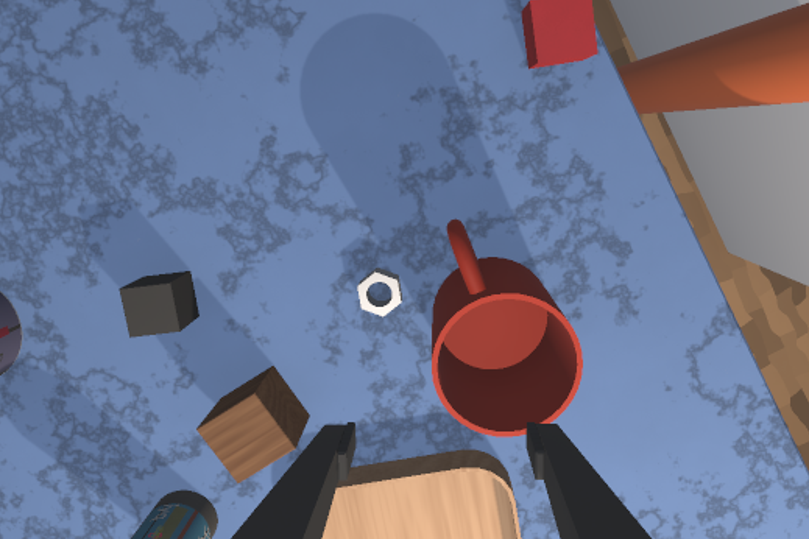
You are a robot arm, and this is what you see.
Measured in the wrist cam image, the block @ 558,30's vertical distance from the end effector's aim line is 5.7 inches up.
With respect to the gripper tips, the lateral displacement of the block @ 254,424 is 4.4 inches to the left.
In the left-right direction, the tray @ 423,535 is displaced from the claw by 0.5 inches to the left.
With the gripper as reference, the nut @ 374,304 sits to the left.
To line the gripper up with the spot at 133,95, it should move 7.5 inches to the left and 4.4 inches up.
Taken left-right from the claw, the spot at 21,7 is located 9.9 inches to the left.
